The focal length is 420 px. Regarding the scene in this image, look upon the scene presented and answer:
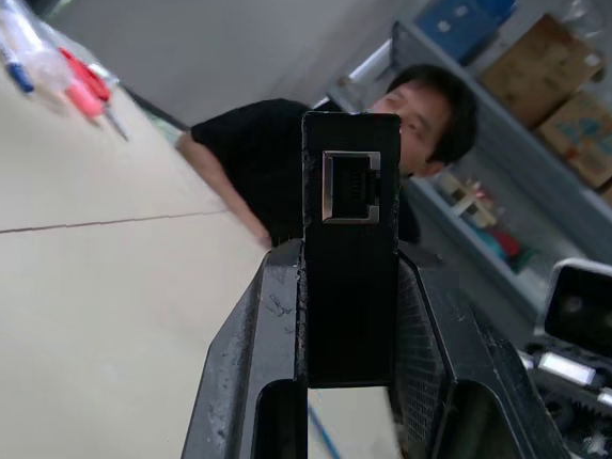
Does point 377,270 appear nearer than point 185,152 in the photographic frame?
Yes

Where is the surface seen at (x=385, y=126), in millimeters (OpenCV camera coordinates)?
(17, -22, 91)

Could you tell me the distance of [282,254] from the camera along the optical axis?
0.087m

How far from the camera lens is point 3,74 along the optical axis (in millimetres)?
374

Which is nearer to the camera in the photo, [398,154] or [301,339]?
[301,339]

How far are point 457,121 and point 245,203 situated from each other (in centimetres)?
45.8

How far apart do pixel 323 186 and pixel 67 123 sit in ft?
1.349

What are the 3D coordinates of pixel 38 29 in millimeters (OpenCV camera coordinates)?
(-287, -216, 443)

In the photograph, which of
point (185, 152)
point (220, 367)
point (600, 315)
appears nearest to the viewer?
point (220, 367)

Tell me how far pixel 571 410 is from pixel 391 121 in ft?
0.527

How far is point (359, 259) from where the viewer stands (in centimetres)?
8.8

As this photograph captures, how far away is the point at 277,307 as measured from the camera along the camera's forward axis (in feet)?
0.228

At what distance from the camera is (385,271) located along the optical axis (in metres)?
0.088

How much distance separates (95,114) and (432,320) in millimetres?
500

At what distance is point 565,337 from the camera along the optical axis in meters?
0.200

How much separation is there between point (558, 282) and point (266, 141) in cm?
73.3

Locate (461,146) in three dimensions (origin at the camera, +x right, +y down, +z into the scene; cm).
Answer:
(31.8, -16.9, 85.7)

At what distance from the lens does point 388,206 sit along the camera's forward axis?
89mm

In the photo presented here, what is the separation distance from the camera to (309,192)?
90 millimetres

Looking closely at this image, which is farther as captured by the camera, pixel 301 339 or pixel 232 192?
pixel 232 192

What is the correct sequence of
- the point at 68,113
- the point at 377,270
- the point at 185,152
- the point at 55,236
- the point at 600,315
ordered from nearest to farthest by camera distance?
1. the point at 377,270
2. the point at 600,315
3. the point at 55,236
4. the point at 68,113
5. the point at 185,152

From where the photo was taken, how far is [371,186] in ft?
0.295

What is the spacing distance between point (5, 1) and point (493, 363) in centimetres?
58.2
